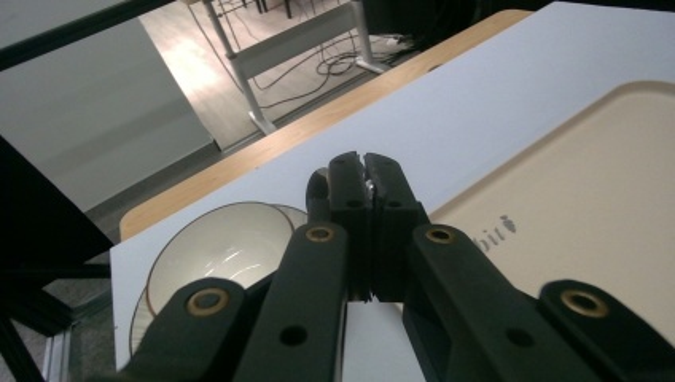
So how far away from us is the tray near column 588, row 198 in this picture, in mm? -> Approximately 298 millimetres.
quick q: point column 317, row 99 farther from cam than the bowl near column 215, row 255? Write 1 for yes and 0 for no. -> 1
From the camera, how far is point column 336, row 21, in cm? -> I'd estimate 190.1 centimetres.
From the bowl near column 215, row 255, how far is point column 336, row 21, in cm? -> Estimated: 188.9 centimetres.
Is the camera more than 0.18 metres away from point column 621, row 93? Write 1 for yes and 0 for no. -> 1
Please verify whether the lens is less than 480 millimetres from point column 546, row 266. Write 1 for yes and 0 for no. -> 1
